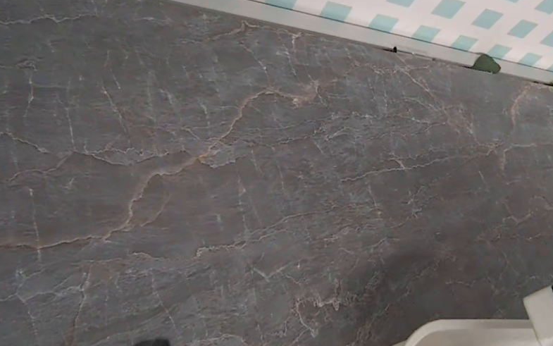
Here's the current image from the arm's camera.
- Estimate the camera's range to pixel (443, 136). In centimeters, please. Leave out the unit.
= 47.3
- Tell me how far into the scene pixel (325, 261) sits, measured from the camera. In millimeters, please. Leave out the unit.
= 391
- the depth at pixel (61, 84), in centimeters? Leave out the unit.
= 37.7
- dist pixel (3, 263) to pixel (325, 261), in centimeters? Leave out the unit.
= 20.4
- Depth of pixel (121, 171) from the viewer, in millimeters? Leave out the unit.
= 370
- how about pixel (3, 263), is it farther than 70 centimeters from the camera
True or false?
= False
